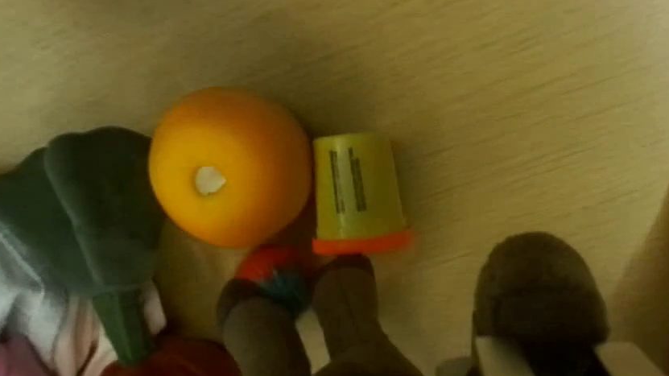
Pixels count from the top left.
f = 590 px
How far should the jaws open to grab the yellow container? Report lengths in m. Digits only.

0.040

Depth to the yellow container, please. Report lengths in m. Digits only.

0.274

